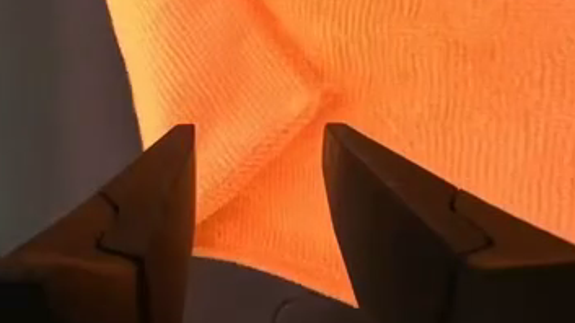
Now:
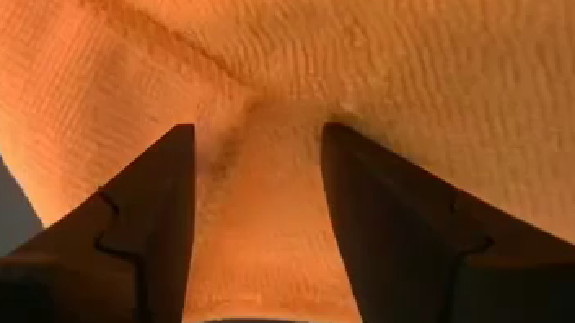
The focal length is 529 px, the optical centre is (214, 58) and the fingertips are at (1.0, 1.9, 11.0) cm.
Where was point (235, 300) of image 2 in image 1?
[246, 250]
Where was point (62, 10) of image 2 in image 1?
out of view
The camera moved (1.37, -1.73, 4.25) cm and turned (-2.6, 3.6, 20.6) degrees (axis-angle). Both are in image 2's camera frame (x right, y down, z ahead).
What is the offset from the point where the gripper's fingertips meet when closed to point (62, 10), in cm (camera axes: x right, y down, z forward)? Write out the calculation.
In image 1: out of view, so can't triangulate
Depth by eye ≈ 11.2 cm
Right of the camera = (x - centre x) · depth / focal length = (62 - 214) · 11.2 / 529 = -3.2 cm
Down from the camera = (y - centre y) · depth / focal length = (10 - 58) · 11.2 / 529 = -1.0 cm
Offset = (right, down, depth) - fingertips = (-3.2, -1.0, 11.2) - (1.0, 1.9, 11.0) = (-4.2, -2.9, 0.2) cm
Between the fingers? no
